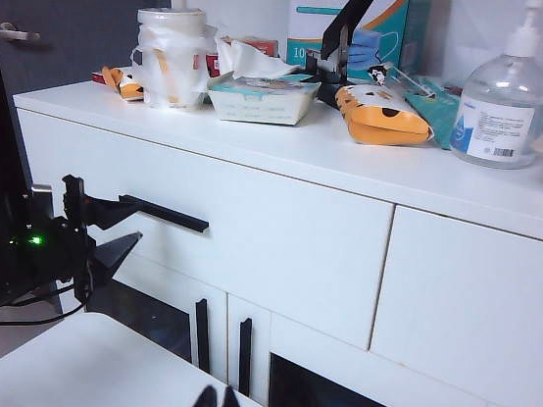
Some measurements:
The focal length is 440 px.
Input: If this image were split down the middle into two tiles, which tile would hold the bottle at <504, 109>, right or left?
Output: right
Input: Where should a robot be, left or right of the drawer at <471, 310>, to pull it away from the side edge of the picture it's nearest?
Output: left
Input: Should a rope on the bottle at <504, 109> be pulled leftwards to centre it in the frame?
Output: yes
